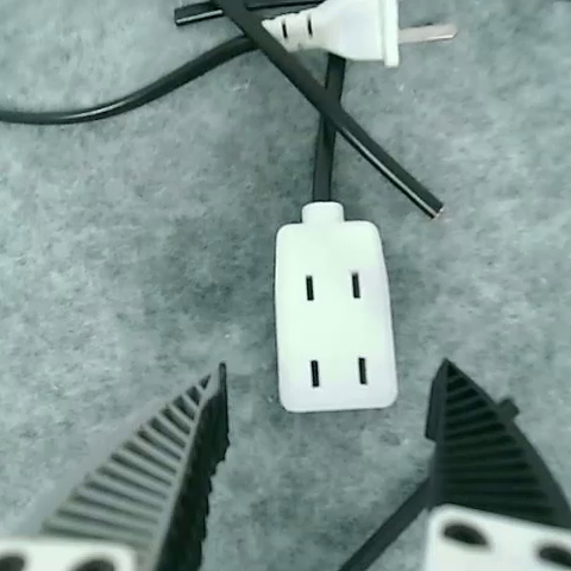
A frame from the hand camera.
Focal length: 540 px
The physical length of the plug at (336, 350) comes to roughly 57 millimetres.
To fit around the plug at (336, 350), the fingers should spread 30 millimetres.
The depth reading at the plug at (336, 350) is 138 millimetres.
